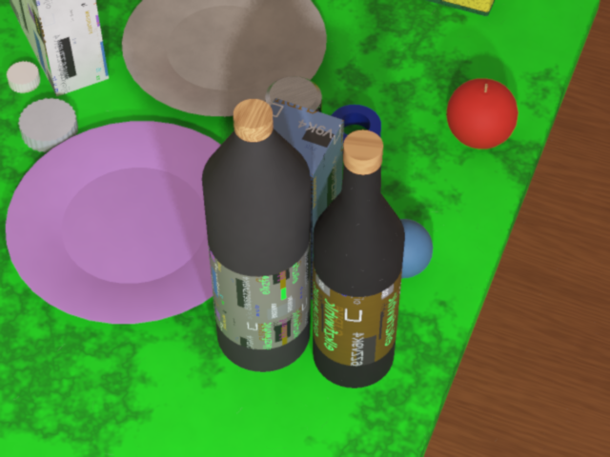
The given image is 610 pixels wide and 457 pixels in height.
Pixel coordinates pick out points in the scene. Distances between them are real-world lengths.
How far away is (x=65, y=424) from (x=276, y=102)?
1.135 feet

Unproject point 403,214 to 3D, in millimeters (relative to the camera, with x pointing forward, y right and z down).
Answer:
(1416, 98, -14)

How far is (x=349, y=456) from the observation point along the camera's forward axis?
1.256 metres

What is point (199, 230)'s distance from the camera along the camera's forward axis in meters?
1.400

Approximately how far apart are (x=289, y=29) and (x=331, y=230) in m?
0.473

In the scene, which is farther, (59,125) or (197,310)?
(59,125)

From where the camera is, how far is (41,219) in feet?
4.597

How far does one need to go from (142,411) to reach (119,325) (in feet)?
0.319

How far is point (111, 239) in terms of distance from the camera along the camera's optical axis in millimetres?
1394

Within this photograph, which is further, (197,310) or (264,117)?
(197,310)

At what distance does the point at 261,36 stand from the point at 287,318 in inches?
16.76

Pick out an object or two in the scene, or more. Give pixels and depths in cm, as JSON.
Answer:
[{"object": "cap", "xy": [23, 77], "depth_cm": 151.0}]

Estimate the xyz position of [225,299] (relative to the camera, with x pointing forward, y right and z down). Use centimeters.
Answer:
(123.2, -6.9, 6.2)

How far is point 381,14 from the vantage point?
1.583 meters

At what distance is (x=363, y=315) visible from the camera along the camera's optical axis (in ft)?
3.937

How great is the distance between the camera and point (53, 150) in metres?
1.447

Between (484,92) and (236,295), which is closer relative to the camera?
(236,295)

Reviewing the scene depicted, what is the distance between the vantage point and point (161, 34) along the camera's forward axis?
5.103 ft
